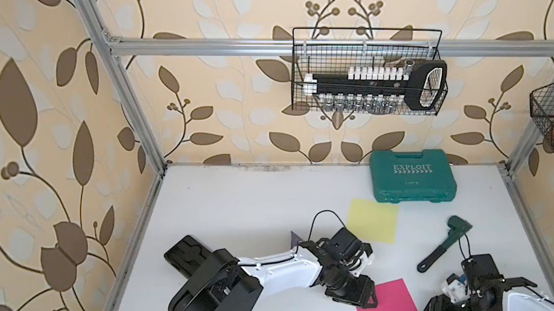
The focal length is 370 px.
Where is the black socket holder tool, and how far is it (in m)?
(423, 83), 0.854 m
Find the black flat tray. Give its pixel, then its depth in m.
(191, 253), 1.014 m
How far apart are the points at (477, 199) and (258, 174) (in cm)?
69.3
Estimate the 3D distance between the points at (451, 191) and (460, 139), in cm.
19.9
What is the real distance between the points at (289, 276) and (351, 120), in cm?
67.8
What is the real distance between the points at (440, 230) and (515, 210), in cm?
25.4
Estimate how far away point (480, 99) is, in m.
1.08
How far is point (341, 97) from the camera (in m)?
0.88
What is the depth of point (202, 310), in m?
0.51
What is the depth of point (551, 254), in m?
1.06
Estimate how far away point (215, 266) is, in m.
0.53
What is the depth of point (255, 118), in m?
1.13
